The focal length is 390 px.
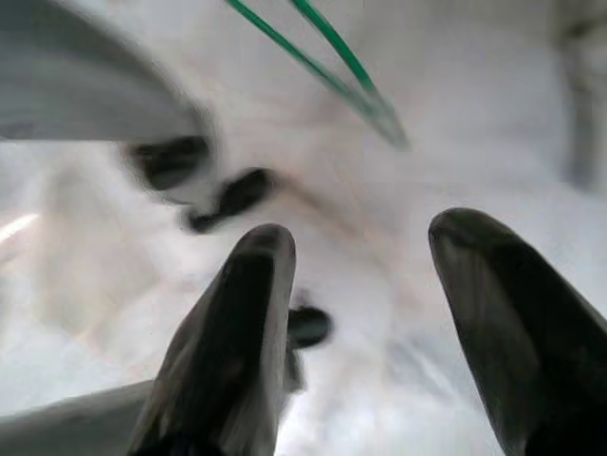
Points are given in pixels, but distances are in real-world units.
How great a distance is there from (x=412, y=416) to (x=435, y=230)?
645mm

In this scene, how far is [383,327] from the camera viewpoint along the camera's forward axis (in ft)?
2.193

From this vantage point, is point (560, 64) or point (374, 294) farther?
point (560, 64)

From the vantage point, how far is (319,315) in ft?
2.236

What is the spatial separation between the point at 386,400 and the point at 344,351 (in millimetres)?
105

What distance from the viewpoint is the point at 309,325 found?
26.49 inches

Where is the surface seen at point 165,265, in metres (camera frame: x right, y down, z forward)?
(-0.260, 0.076, 0.718)

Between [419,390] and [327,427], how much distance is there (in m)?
0.172

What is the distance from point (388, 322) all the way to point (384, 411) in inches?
5.88

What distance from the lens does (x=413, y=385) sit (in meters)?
0.649

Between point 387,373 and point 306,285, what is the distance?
205mm

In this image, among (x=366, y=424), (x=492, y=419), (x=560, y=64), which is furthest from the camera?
(x=560, y=64)

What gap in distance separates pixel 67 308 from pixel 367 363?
1.901 ft

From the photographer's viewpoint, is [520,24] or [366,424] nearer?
[366,424]

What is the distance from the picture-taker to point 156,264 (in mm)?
720

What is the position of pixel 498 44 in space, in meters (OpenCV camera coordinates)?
(0.456, -0.424, 0.896)

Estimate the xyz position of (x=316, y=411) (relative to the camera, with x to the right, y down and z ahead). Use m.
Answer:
(0.021, 0.330, 0.676)

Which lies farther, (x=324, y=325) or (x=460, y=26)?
(x=460, y=26)

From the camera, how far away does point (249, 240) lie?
8.8 centimetres

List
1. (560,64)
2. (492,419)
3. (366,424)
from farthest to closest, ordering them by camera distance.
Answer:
(560,64) → (366,424) → (492,419)

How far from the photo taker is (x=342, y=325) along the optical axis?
683 millimetres

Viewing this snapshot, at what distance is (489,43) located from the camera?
2.943ft

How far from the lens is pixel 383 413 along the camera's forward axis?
2.140 feet
